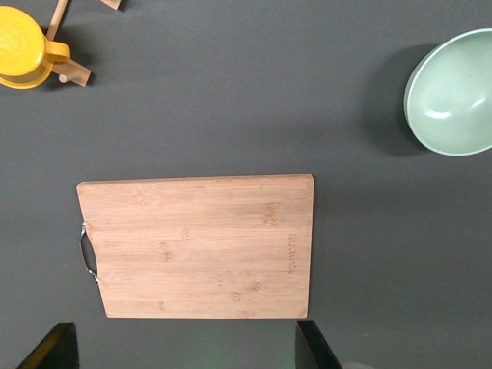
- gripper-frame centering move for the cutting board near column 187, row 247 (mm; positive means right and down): [-25, 37]
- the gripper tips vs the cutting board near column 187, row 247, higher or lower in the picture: lower
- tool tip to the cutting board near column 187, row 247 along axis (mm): 389
